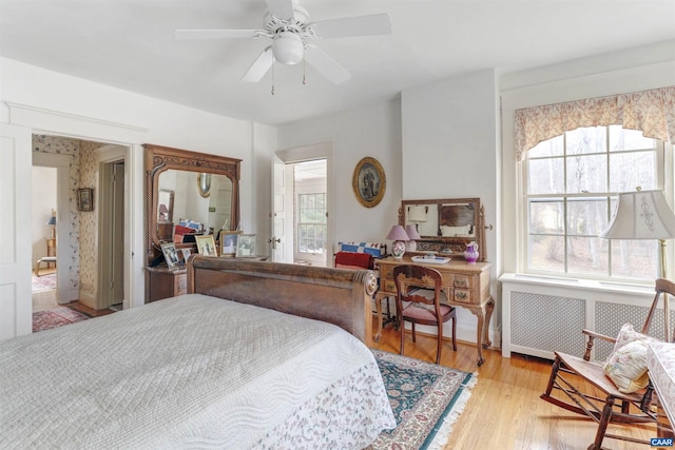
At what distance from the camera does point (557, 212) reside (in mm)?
2936

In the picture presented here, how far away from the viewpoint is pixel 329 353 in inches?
54.2

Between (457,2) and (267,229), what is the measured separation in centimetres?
361

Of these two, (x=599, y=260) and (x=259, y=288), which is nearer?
(x=259, y=288)

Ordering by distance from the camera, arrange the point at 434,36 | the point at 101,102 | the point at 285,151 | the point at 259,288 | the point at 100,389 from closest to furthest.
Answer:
1. the point at 100,389
2. the point at 259,288
3. the point at 434,36
4. the point at 101,102
5. the point at 285,151

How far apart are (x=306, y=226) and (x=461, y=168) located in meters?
4.29

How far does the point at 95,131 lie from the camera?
3.09m

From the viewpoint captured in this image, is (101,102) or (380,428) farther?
(101,102)

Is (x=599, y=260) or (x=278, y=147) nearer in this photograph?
(x=599, y=260)

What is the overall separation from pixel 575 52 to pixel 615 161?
0.98 meters

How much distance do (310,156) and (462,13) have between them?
2.65 m

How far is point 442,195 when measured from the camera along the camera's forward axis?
3.21 metres

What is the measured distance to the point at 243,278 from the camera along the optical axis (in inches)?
78.2

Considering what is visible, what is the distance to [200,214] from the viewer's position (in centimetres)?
391

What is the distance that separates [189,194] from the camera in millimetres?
3803

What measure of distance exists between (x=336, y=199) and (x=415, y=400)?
265cm

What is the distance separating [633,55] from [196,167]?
4341 millimetres

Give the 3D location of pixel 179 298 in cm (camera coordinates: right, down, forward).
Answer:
(-102, 48, 205)

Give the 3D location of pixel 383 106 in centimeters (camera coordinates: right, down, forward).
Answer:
(55, -141, 379)

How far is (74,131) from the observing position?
9.71 ft

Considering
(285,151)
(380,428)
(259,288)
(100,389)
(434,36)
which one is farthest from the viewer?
(285,151)

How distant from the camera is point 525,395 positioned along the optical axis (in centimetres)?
216

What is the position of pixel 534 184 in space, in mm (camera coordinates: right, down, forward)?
(1894, -386, 3047)
